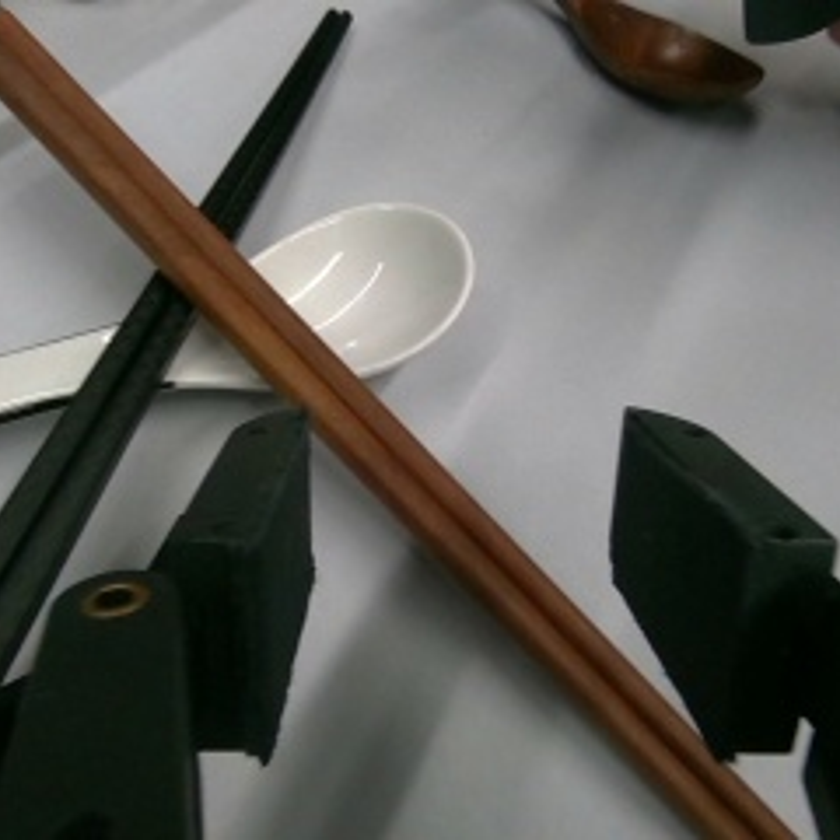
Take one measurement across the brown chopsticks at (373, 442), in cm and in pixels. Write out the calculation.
Physical span ≈ 1.2 cm
Edge pixels: (347, 467), (398, 419)
Span in pixels = √((398 - 347)² + (467 - 419)²) = 70 px
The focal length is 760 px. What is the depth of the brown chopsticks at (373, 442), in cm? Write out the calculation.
Depth = focal length · physical span / span in pixels = 760 · 1.2 / 70 = 13.0 cm
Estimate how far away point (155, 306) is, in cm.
14.6
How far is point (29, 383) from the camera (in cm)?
13.7
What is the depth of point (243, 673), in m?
0.073
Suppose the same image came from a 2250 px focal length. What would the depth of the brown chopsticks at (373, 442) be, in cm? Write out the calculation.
Depth = focal length · physical span / span in pixels = 2250 · 1.2 / 70 = 38.6 cm
